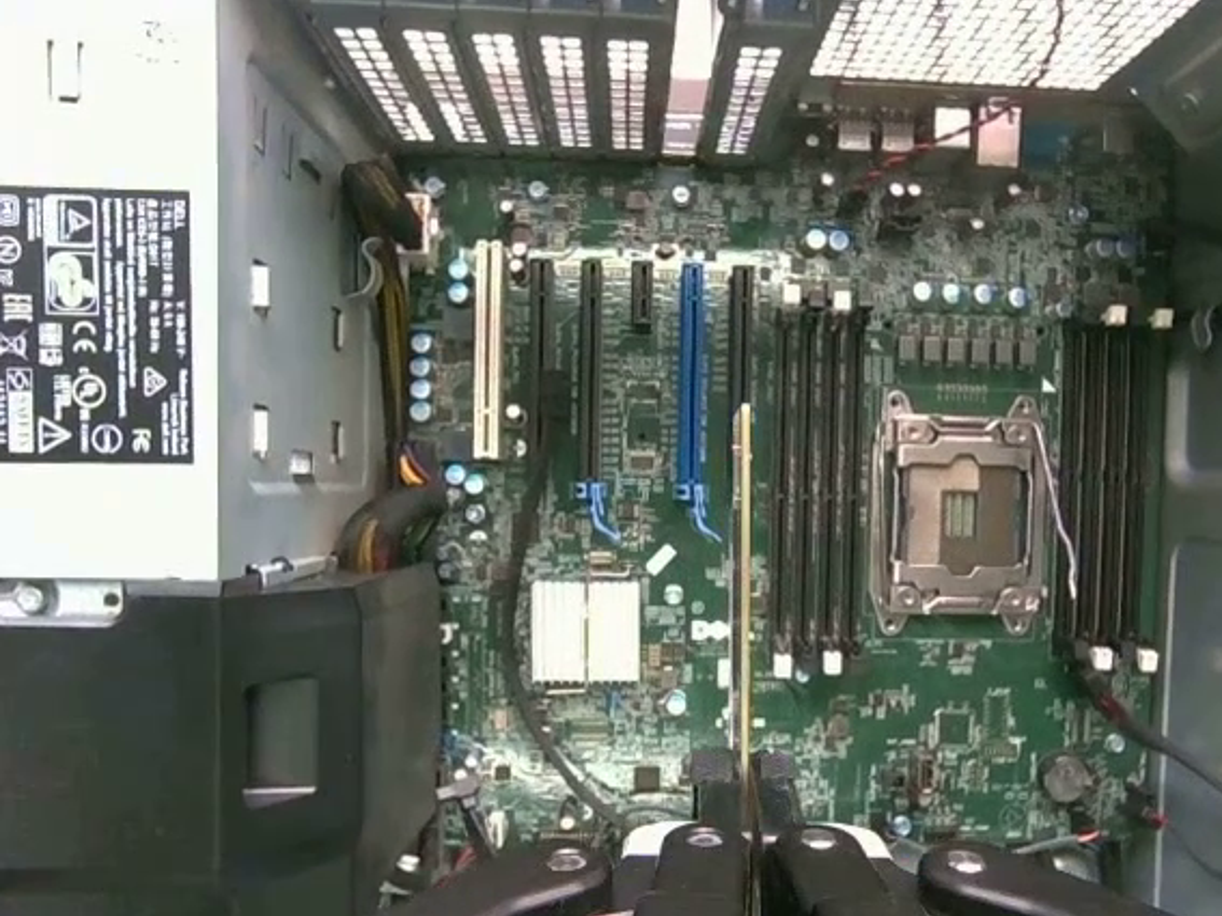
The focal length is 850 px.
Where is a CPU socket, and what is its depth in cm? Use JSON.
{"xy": [960, 492], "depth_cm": 36.0}
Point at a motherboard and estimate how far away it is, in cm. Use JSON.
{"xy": [845, 427], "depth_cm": 35.5}
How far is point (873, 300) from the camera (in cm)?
35.5
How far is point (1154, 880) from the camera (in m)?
0.370
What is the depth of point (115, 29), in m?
0.195
